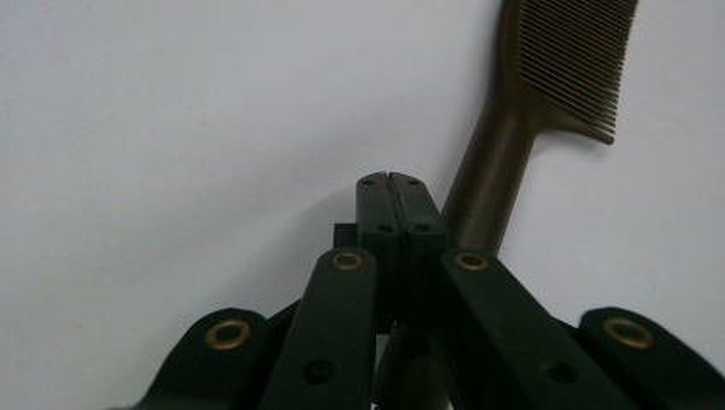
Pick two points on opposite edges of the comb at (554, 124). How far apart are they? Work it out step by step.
Real size ≈ 4.6 cm
Endpoints: (486, 104), (612, 141)
Apparent size = √((612 − 486)² + (141 − 104)²) = 131 px
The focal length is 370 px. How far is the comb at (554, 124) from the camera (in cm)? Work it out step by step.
Depth = focal length × real size / apparent size = 370 × 4.6 / 131 = 13.0 cm
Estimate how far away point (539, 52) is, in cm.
12.4
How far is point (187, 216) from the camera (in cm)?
10.9
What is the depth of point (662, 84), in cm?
13.7
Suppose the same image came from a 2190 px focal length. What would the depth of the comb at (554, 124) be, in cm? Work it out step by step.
Depth = focal length × real size / apparent size = 2190 × 4.6 / 131 = 76.9 cm
